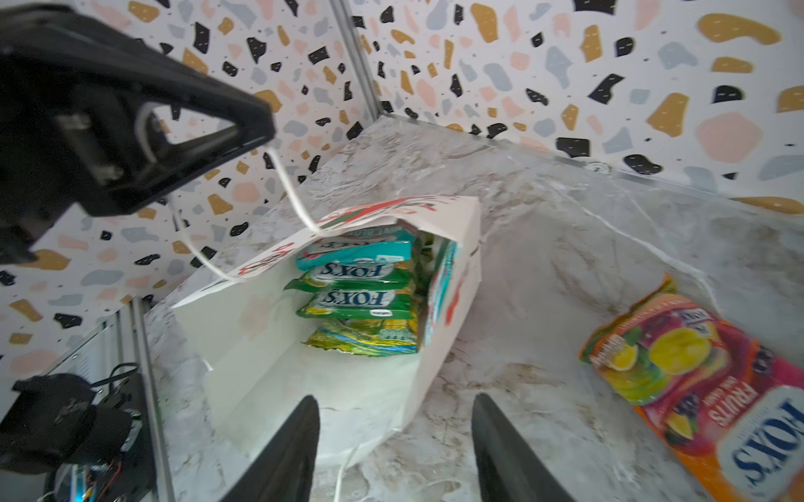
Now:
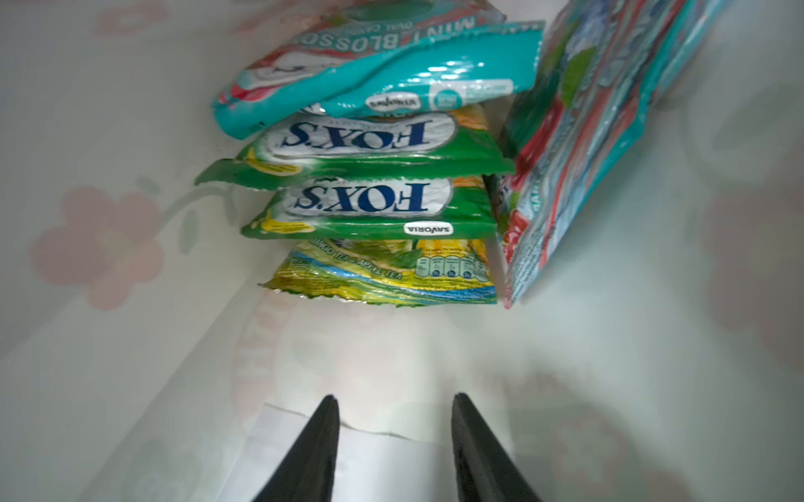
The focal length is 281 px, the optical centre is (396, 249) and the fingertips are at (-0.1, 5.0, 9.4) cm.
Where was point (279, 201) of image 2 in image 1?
[316, 298]
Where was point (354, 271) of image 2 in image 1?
[349, 336]
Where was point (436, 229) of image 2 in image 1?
[384, 313]
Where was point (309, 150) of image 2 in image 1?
[332, 276]
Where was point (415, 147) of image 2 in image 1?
[375, 276]
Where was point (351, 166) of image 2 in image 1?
[348, 284]
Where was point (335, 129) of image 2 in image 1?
[344, 266]
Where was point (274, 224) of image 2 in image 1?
[312, 309]
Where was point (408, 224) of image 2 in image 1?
[372, 310]
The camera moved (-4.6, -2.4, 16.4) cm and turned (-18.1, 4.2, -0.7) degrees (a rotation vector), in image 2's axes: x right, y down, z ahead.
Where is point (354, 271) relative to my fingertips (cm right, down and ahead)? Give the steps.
Same point in image 1: (349, 336)
Lens distortion: small, but non-square pixels can throw off triangulation
Depth ≈ 17.5 cm
Right of the camera = (x − centre x) × depth ÷ focal length = (354 − 396) × 17.5 ÷ 281 = -2.6 cm
Down from the camera = (y − centre y) × depth ÷ focal length = (271 − 249) × 17.5 ÷ 281 = 1.4 cm
From the fingertips = (right, down, depth) − fingertips = (-2.6, 1.4, 17.5) − (-0.1, 5.0, 9.4) = (-2.5, -3.6, 8.1) cm
If I closed now, would that point be between the fingertips? no
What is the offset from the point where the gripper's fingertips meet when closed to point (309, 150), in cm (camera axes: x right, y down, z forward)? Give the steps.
Same point in image 1: (332, 276)
Lens distortion: small, but non-square pixels can throw off triangulation
Depth ≈ 14.6 cm
Right of the camera ≈ -4.5 cm
Down from the camera ≈ -4.8 cm
From the fingertips = (right, down, depth) − fingertips = (-4.5, -4.8, 14.6) − (-0.1, 5.0, 9.4) = (-4.4, -9.8, 5.2) cm
If I closed now, would that point be between the fingertips? no
